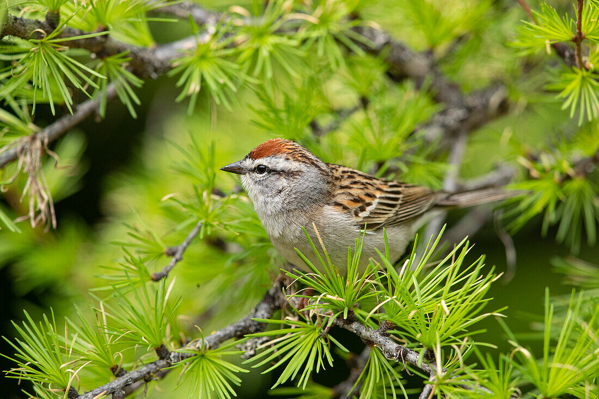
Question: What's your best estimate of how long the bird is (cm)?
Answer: The longest visible dimension of the bird is 12.7 cm.

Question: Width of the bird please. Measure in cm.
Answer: The breadth of the bird is about 4.5 cm.

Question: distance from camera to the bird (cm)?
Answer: The bird has a depth from the camera of 25.5 cm.

